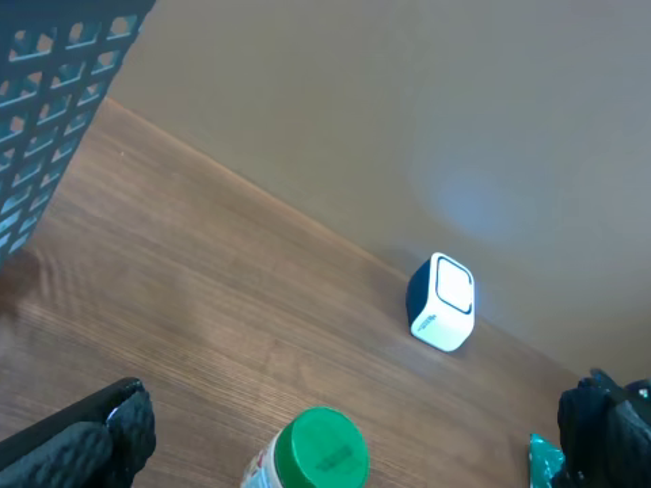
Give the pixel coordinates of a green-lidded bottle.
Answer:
(322, 454)

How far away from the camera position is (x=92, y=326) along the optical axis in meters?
0.38

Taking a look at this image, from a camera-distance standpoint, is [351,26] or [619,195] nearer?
[351,26]

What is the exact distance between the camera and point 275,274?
0.56 meters

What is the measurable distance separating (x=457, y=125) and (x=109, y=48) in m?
0.48

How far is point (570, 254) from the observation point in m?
0.70

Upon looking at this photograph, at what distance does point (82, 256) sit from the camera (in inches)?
16.81

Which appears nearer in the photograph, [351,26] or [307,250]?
[351,26]

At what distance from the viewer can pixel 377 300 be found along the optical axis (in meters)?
0.65

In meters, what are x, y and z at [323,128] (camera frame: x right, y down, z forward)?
(-0.002, -0.168, 0.640)

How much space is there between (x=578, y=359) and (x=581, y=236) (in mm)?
296

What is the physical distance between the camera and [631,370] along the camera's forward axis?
2.734 feet

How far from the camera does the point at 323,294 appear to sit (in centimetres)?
58.8

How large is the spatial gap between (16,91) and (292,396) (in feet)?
1.10

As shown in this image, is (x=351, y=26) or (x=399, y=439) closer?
(x=399, y=439)

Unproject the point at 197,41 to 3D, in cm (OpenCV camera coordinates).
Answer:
(-16.8, -26.8, 59.6)

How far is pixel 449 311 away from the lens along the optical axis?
0.62m

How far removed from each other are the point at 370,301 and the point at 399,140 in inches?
9.40
